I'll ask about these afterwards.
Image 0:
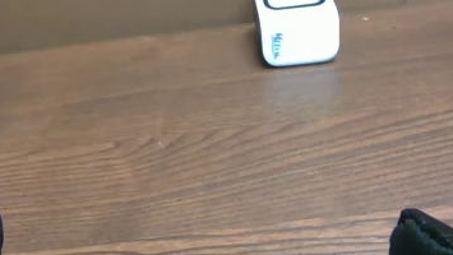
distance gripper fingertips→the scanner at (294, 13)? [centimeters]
40.8

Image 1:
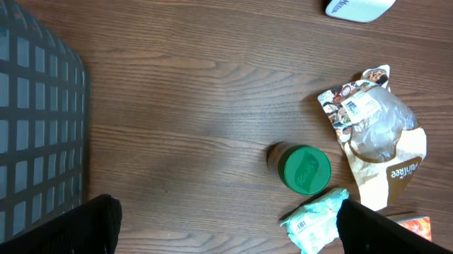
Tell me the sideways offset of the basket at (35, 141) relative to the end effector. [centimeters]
17.8 left

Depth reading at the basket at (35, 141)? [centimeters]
21.1

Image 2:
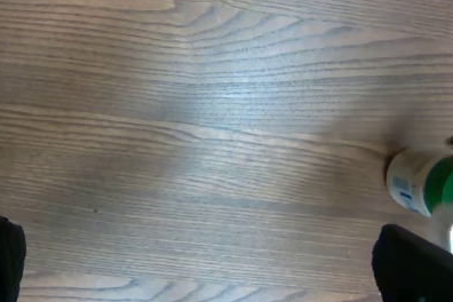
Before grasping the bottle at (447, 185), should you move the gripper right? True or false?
True.

